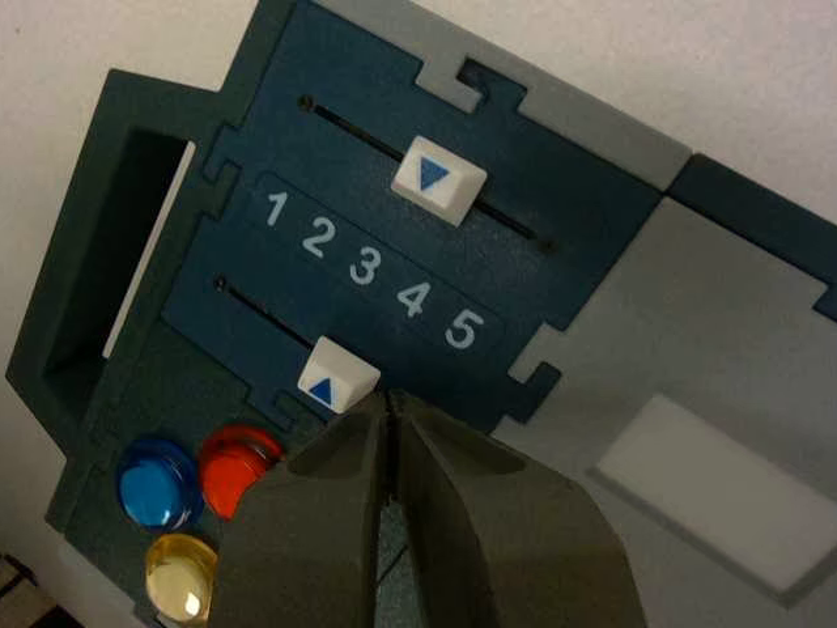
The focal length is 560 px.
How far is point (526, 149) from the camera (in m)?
0.125
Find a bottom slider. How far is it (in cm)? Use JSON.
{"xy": [338, 377], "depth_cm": 13.7}
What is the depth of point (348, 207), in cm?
14.2
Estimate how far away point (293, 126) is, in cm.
14.3
